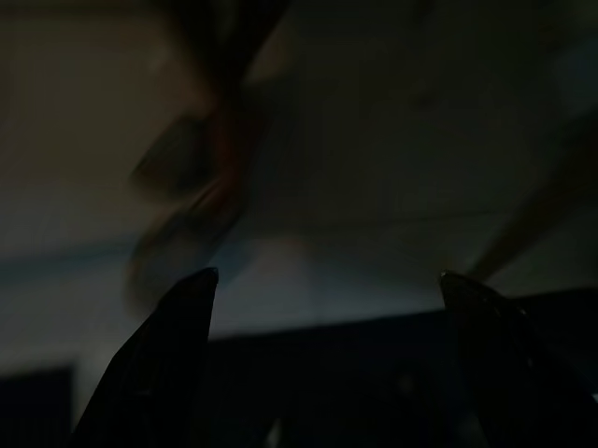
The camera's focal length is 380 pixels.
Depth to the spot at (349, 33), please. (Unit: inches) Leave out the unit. 32.0
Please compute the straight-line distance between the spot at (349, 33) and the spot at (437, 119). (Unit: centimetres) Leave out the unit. 26.4
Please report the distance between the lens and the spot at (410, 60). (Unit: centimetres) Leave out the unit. 80.3
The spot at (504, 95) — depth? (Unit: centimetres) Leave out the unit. 79.4
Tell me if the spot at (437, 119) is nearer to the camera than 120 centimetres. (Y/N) Y
